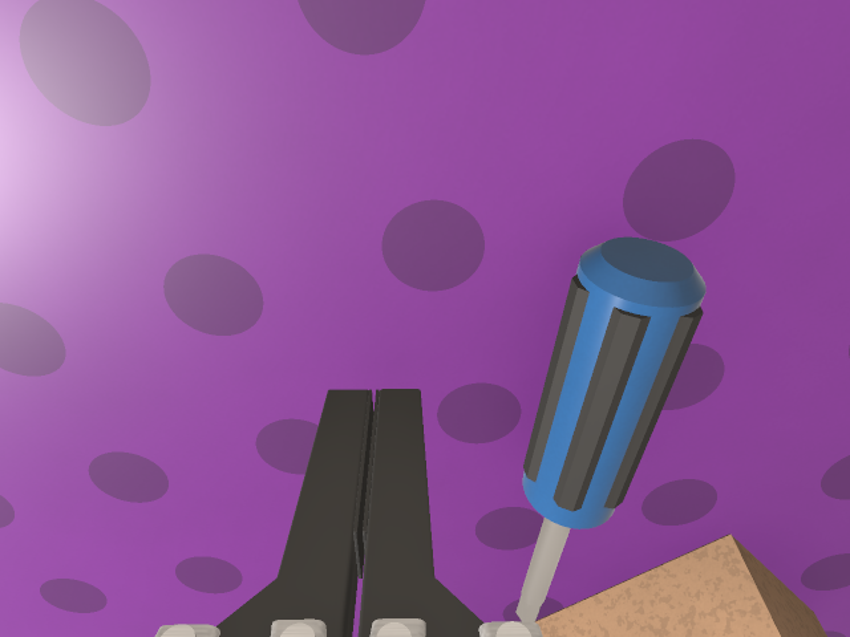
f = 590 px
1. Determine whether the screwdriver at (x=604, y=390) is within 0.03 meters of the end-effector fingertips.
nope
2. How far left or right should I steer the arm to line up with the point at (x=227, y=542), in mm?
47 millimeters left
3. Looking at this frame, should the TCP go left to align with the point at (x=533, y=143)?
nope
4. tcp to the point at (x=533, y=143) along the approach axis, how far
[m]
~0.013 meters
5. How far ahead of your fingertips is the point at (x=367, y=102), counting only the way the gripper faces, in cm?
~1.3 centimeters
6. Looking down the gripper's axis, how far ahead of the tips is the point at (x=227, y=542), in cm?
~1.6 centimeters
